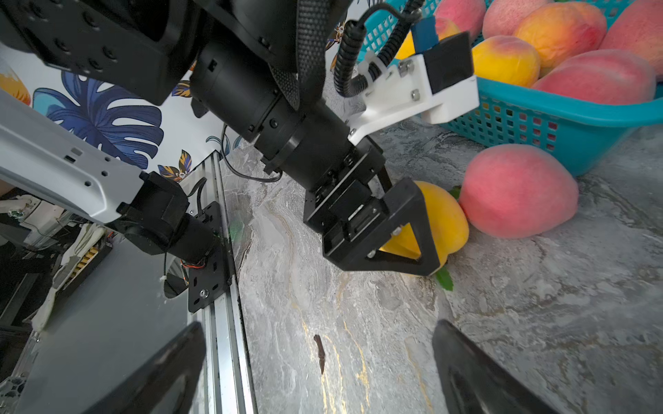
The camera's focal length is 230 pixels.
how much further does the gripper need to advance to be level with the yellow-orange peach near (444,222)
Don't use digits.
Ten centimetres
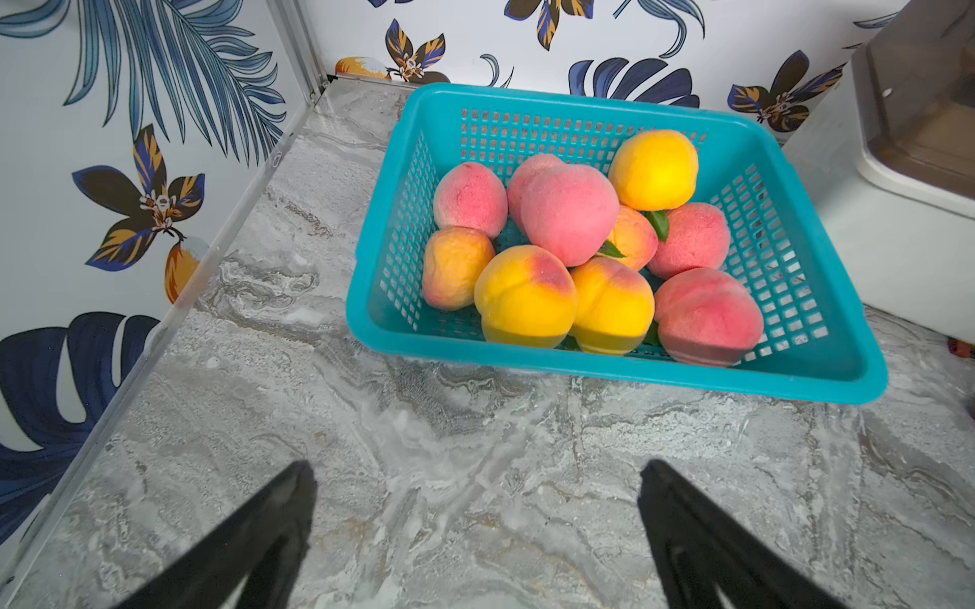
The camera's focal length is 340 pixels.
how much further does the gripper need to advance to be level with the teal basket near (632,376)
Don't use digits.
Ten centimetres
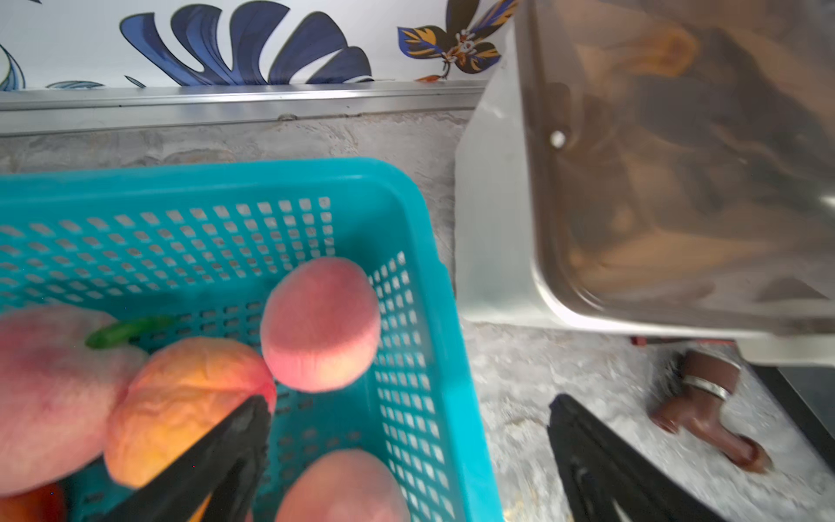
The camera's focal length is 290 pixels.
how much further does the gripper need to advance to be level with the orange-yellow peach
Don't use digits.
Three centimetres
